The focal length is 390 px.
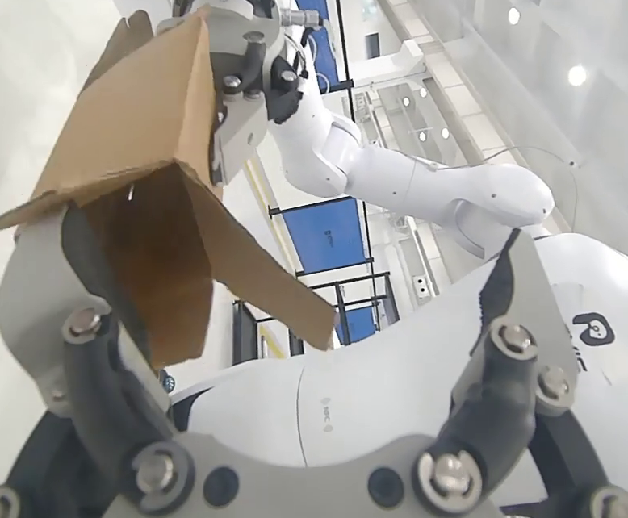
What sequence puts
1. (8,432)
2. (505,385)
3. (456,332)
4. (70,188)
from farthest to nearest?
(456,332)
(8,432)
(70,188)
(505,385)

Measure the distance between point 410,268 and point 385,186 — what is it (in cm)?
493.5

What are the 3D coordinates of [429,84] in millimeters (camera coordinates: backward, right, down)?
(-5935, 1856, -2798)

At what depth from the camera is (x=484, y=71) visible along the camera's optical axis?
5.15 meters

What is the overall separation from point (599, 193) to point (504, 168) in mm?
4735

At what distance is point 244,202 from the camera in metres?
3.56

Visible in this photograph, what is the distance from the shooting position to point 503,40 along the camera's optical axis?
15.622ft

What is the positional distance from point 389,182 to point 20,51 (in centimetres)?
45.3

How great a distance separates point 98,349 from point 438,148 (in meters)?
6.34

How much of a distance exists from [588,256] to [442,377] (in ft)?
0.69

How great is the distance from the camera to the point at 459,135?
5613mm

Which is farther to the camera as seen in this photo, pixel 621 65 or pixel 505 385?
pixel 621 65

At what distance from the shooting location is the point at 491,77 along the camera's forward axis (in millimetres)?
5081

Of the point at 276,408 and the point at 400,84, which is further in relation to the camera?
the point at 400,84

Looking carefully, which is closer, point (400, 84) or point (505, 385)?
point (505, 385)

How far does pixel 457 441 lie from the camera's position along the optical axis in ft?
0.21

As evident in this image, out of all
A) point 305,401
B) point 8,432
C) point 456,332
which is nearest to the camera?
point 8,432

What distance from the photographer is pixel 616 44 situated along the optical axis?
3.36 meters

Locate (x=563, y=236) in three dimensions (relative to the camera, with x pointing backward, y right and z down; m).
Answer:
(-0.471, 0.307, -0.028)

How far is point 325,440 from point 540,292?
1.438ft

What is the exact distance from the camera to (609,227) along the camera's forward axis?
13.834 ft

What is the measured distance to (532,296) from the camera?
0.10m

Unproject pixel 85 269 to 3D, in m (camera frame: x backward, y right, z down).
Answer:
(-0.092, -0.055, 0.003)
